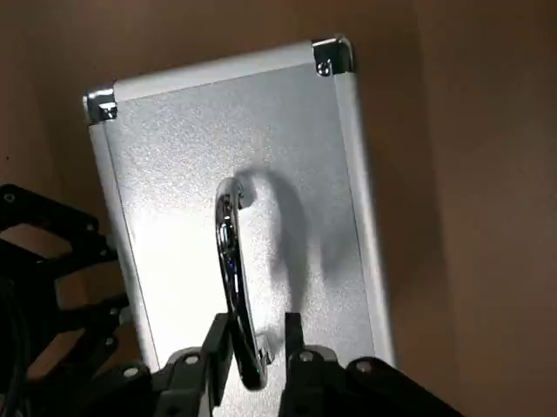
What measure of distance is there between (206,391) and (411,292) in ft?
0.977

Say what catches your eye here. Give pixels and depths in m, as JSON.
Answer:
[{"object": "carry handle", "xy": [228, 252], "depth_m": 0.138}]

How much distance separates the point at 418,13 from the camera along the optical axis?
1.047ft

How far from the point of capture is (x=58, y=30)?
0.349 m

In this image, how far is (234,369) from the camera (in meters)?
0.205

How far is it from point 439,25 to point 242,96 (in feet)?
0.814

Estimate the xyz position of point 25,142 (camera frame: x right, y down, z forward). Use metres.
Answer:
(-0.278, -0.074, 0.366)

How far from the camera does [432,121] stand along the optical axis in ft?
1.082

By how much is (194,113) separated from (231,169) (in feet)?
0.122

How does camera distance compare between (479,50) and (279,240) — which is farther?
(479,50)

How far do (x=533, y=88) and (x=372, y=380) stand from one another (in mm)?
351

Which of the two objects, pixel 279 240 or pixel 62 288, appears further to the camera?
pixel 62 288

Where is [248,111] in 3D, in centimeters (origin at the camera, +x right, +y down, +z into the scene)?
(-1.7, -5.4, 18.4)

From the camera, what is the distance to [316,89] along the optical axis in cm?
18.0

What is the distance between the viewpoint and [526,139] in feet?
1.065

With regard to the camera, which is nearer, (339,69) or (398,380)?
(398,380)

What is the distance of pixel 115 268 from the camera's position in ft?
1.234

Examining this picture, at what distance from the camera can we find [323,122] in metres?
0.182
